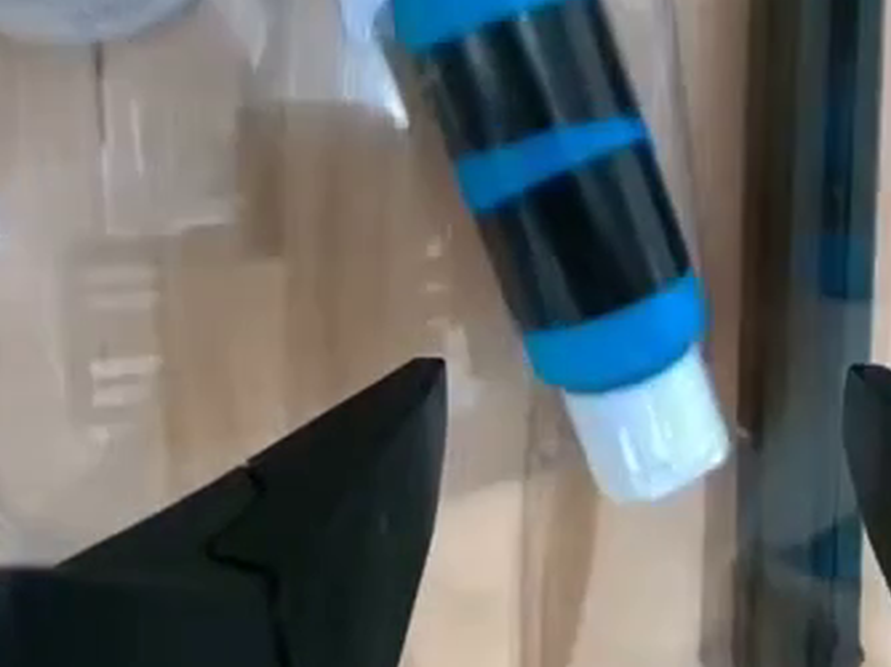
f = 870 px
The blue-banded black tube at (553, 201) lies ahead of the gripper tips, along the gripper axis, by 37 mm.
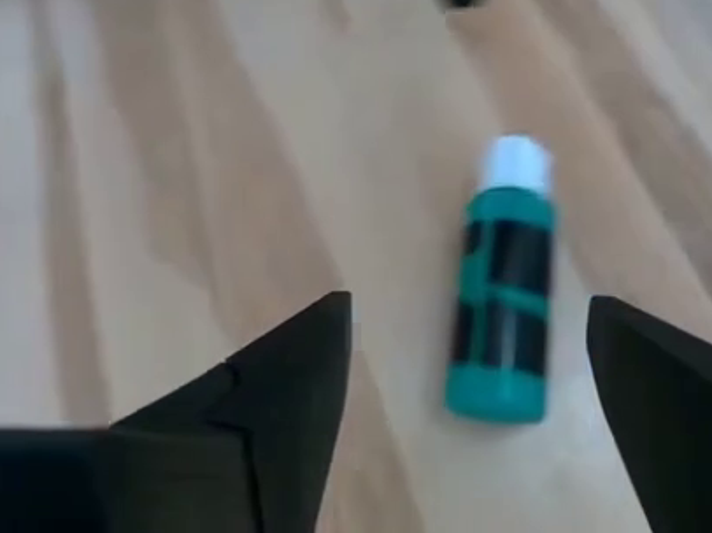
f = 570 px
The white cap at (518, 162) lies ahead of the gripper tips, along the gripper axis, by 106 mm.
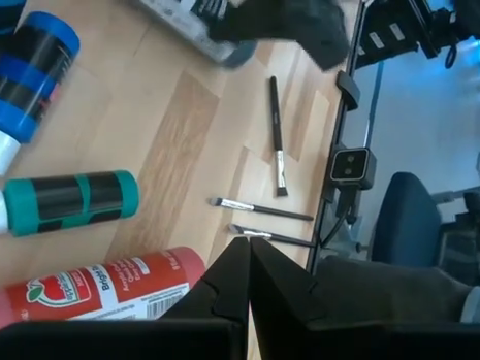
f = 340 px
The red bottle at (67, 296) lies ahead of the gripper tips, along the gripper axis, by 54 mm.
